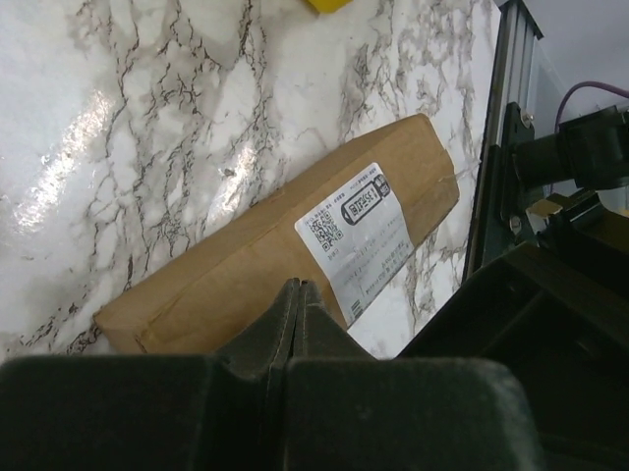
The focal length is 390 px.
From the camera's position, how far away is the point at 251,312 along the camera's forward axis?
16.0 cm

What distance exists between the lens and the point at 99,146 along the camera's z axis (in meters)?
0.204

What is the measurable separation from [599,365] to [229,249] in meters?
0.133

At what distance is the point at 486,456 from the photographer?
0.029 meters

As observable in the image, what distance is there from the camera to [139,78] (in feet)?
0.729

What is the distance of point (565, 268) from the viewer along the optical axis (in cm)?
10.8

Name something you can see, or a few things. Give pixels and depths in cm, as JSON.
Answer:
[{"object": "express box", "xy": [235, 270], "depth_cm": 15.7}]

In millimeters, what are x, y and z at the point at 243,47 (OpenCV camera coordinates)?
(-53, -137, 272)

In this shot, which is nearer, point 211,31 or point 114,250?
point 114,250

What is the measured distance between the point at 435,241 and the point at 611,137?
223 mm

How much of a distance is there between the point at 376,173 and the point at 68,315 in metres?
0.178

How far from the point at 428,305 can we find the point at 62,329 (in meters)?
0.295

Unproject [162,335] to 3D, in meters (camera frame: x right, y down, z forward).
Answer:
(-0.055, 0.034, 0.137)

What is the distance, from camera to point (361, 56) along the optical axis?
1.163ft

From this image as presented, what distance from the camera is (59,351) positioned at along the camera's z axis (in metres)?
0.181

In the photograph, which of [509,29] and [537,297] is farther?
[509,29]

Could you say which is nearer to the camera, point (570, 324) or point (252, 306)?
point (570, 324)

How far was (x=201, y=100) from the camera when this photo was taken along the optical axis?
0.246 m
